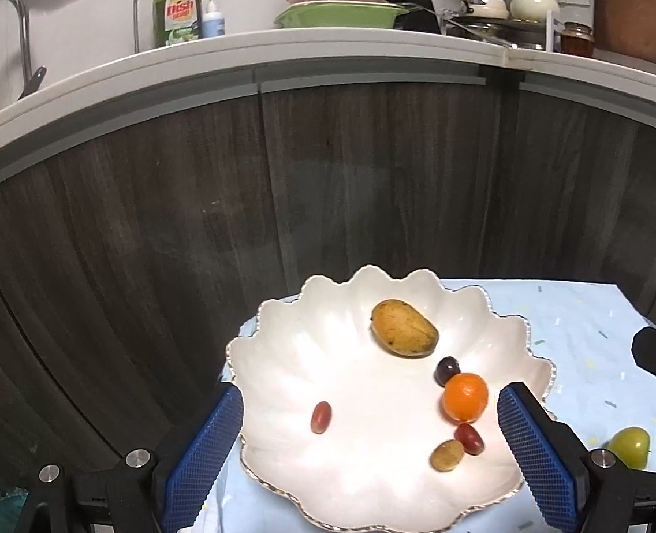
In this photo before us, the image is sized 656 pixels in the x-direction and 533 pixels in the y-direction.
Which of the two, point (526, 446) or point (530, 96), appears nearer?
point (526, 446)

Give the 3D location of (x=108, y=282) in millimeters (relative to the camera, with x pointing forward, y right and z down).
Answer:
(388, -279, 15)

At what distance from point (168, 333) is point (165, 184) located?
0.688 ft

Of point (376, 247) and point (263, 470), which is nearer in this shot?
point (263, 470)

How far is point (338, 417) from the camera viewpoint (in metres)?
0.304

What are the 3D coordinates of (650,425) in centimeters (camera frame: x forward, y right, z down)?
(22.5, 33.2, 16.4)

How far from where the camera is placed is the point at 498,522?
0.663 ft

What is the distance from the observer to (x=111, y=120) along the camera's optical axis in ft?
1.019

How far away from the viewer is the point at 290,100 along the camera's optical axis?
0.401 meters

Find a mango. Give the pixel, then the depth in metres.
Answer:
(403, 328), 0.347 metres

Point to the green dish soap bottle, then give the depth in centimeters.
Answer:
[176,14], 58.9 centimeters

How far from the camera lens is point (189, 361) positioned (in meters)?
0.500

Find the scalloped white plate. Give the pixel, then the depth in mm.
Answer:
[282,352], 343 mm

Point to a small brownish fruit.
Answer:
(446, 455)

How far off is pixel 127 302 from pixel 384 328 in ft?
1.077

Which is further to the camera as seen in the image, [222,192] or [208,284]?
[208,284]

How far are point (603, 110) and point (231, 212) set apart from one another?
0.557m

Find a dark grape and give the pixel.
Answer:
[447,369]

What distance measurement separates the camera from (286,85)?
38.8cm

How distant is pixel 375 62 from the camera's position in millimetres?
422

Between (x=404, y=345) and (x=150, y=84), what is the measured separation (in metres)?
0.379

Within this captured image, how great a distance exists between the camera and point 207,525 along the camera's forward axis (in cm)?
21.8
